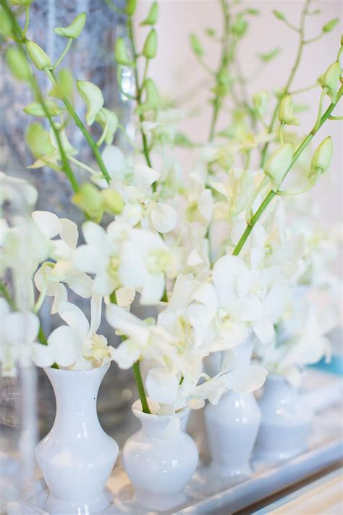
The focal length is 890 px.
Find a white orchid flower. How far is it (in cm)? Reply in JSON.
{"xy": [62, 259], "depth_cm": 57.8}
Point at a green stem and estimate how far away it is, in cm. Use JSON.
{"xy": [140, 387], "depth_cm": 62.1}
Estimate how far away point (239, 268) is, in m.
0.59
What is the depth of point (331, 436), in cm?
82.1
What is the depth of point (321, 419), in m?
0.87
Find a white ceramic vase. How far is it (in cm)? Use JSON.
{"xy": [234, 426], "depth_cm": 70.2}
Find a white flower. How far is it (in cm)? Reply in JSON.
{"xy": [75, 340], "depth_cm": 58.9}
